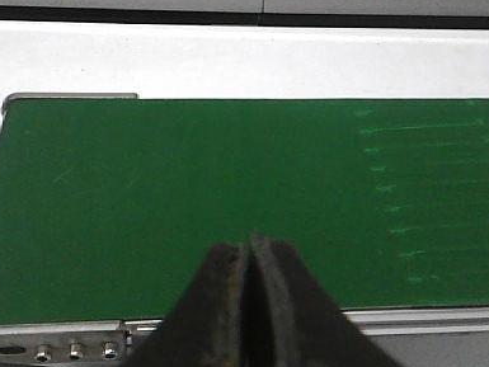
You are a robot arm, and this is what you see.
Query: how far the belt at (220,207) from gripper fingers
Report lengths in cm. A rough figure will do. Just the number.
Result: 21
